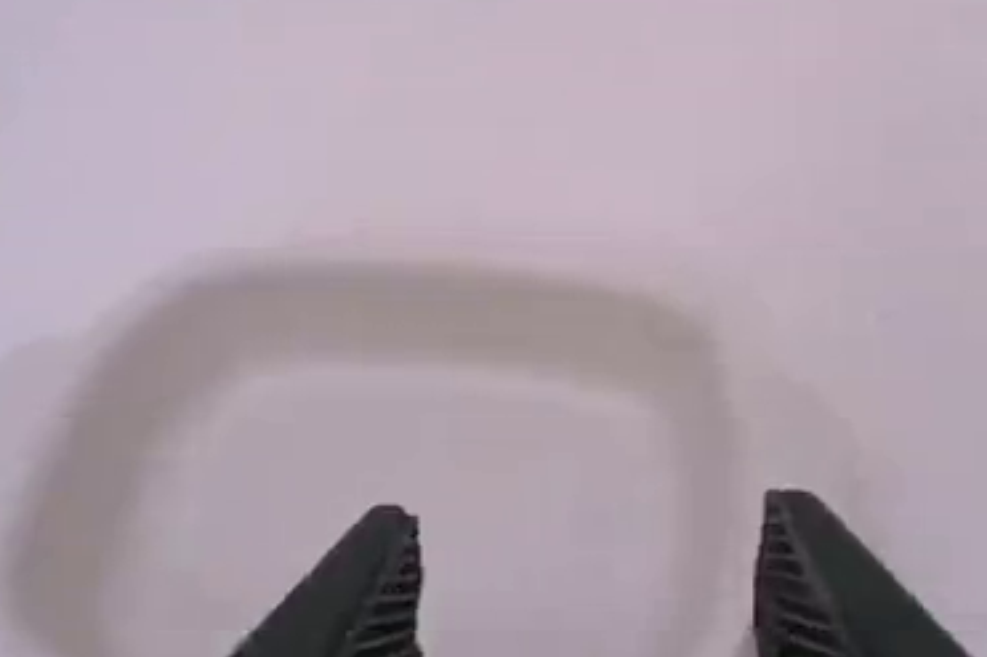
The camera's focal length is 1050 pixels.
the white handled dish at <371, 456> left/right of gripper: Left.
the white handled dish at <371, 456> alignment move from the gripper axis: Left: 0.07 m, down: 0.14 m.
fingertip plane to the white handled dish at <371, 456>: 0.17 m.
